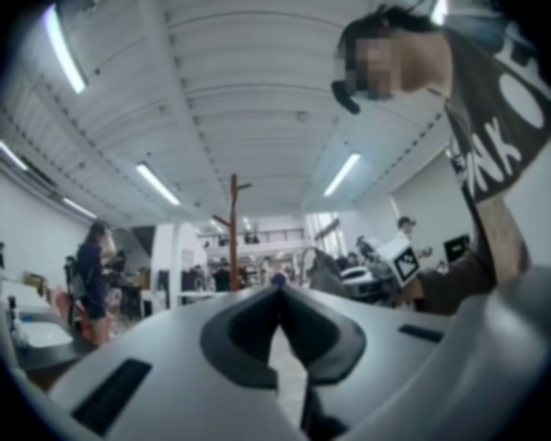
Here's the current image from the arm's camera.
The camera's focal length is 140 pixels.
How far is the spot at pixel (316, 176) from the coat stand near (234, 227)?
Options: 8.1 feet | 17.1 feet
8.1 feet
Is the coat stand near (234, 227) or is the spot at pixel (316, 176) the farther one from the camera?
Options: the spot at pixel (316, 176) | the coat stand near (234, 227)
the spot at pixel (316, 176)
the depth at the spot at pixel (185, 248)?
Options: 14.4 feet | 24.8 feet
14.4 feet
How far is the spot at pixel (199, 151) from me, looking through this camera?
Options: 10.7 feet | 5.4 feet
5.4 feet
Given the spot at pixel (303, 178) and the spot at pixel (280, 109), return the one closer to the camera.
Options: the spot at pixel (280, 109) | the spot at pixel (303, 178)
the spot at pixel (280, 109)
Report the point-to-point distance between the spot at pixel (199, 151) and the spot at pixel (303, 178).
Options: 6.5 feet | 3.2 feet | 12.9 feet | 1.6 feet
6.5 feet
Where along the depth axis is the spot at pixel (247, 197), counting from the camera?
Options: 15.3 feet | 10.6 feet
10.6 feet
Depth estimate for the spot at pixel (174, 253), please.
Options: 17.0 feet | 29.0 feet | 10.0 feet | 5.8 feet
10.0 feet
